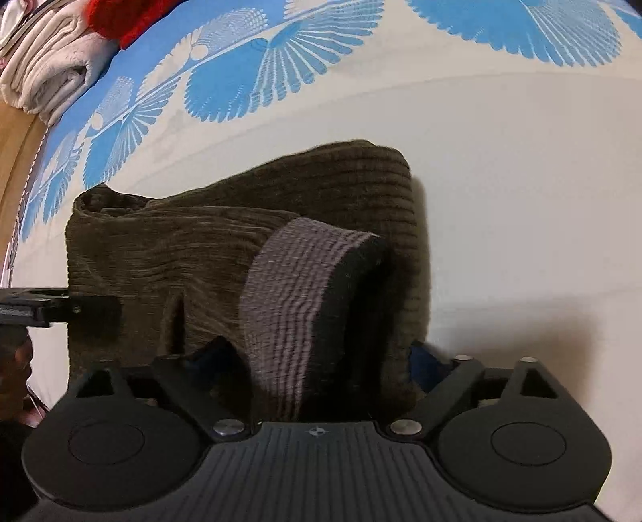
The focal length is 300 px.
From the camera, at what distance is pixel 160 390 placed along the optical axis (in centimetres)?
7.3

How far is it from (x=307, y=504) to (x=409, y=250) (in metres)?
0.121

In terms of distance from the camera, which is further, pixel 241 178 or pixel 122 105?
pixel 122 105

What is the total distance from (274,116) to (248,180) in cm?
12.8

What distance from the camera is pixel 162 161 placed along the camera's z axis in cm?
31.7

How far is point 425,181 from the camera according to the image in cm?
18.7

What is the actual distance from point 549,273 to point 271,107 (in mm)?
274

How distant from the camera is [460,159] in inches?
7.09

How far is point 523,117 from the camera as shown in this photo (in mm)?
164

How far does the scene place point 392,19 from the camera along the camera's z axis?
0.228 metres

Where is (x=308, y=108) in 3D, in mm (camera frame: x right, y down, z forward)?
(-9, -145, 241)

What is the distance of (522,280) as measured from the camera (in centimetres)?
15.2

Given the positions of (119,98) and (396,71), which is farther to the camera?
(119,98)

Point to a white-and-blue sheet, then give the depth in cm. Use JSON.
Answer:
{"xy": [522, 181], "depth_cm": 16.0}

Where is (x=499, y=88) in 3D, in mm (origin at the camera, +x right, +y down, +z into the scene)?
(145, -146, 174)

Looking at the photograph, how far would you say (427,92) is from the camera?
7.83 inches

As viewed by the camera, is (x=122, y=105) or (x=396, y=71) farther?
(x=122, y=105)

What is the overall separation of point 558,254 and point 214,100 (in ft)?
1.215
